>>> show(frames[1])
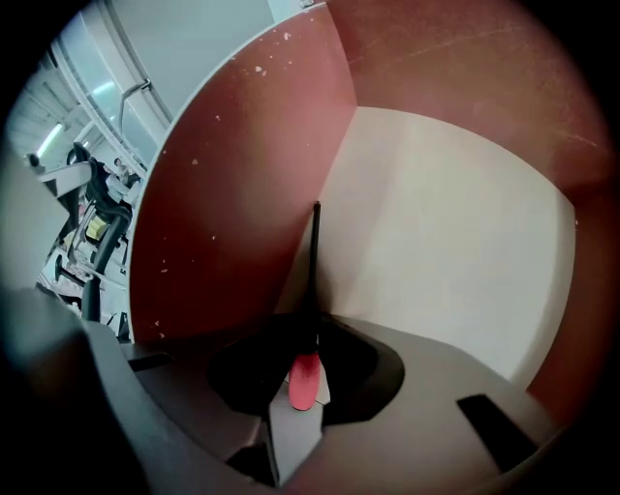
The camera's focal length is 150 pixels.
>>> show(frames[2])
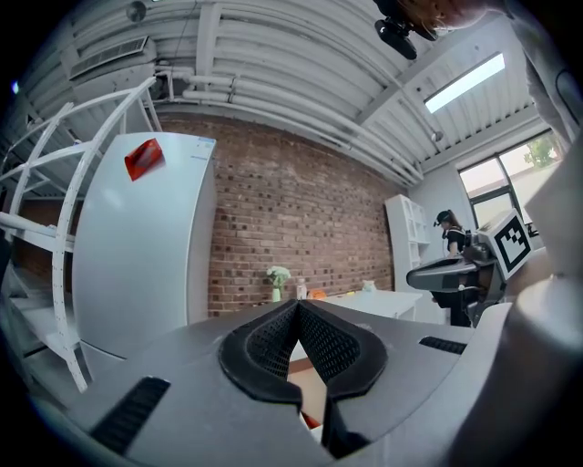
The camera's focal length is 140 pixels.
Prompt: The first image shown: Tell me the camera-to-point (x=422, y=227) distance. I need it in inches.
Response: 3.3

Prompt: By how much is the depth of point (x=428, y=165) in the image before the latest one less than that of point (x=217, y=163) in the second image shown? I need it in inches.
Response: 36.2

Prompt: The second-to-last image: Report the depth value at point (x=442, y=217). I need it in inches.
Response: 3.1

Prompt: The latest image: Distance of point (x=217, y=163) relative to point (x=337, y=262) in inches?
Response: 55.8

